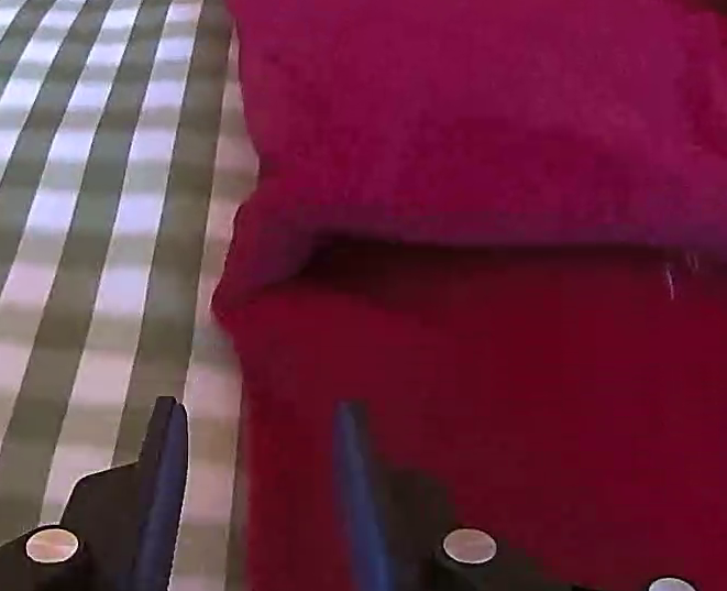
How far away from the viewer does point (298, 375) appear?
15.8 cm

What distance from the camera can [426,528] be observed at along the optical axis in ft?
0.285

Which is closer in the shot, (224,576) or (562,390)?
(224,576)

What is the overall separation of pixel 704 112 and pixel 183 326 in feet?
0.659

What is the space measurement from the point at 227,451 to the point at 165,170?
0.307ft

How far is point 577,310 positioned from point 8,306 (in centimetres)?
15.5

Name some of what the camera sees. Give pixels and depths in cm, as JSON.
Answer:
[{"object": "crimson garment", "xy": [593, 312], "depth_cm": 18.8}]

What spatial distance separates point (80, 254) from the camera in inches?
6.83

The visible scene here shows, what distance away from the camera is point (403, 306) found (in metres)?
0.177

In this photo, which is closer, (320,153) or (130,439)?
(130,439)

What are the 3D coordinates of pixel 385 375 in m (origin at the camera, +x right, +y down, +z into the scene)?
(0.005, 0.019, 0.163)

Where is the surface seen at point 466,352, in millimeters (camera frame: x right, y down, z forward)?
(27, 15, 173)

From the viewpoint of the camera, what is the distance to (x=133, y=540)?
0.257 ft

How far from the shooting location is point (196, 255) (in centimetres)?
18.0

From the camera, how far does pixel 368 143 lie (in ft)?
0.626

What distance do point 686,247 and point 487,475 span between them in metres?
0.109

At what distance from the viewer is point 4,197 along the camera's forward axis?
7.13 inches
